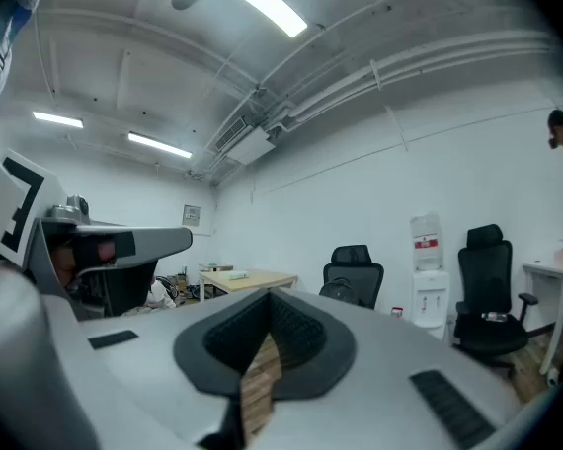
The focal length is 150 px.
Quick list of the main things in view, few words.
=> Office chairs, wooden-top table, water dispenser, ceiling lights, pipes, air-con unit, grey robot parts.
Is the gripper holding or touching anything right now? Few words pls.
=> Nothing that I can see.
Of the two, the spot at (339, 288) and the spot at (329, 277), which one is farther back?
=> the spot at (329, 277)
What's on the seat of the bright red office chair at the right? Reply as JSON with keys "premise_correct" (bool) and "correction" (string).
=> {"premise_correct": false, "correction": "The office chair at the right is black, not bright red."}
